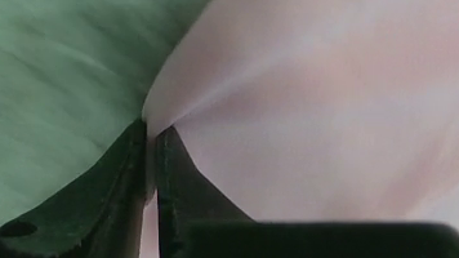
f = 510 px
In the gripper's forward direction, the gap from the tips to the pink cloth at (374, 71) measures 0.6 inches.
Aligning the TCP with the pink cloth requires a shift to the right.
